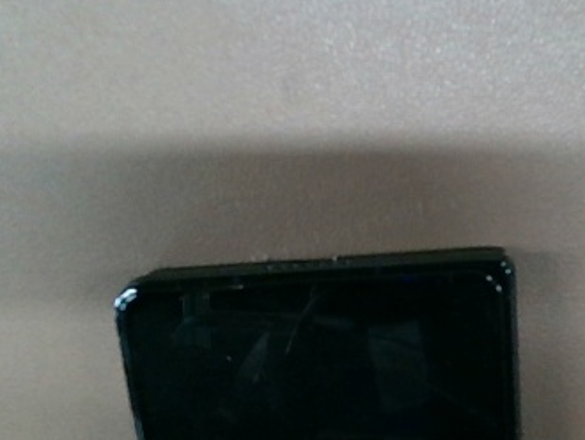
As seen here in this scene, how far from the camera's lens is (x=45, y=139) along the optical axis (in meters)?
0.132

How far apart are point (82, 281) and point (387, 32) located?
0.072m

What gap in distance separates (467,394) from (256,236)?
4.7 cm

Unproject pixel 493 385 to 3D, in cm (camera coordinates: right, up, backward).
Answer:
(3.4, -2.8, -11.1)

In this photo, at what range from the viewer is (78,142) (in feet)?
0.430

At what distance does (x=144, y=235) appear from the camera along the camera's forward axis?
0.132 metres

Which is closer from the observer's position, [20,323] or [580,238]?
[580,238]

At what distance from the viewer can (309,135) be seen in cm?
12.4

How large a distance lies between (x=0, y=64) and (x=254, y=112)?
0.045 meters

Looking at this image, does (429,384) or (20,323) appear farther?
(20,323)

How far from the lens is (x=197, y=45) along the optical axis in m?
0.125

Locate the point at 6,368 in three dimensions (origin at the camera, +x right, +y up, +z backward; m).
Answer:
(-0.056, -0.029, -0.141)

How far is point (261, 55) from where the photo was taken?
0.404 feet

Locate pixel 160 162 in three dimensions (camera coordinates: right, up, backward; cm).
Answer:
(-2.3, 1.0, -12.9)

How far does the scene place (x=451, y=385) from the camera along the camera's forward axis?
0.112m

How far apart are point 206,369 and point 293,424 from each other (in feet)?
0.058

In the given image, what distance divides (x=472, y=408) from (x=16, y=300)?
8.8 cm

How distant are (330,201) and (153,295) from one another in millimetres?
35

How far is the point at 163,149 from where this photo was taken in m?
0.129

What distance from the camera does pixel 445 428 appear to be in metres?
0.113
